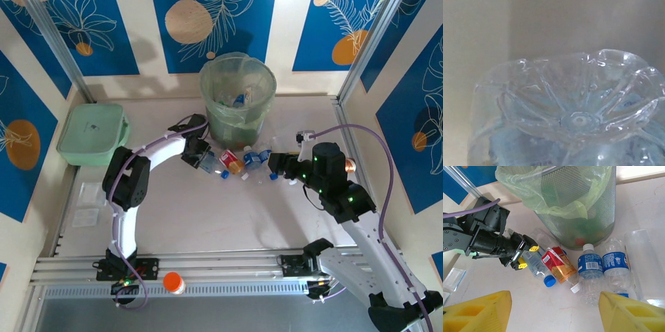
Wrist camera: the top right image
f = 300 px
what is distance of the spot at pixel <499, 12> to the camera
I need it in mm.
approximately 92 millimeters
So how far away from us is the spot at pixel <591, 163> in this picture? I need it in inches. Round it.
approximately 3 inches
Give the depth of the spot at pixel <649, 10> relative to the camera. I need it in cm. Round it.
approximately 10 centimeters
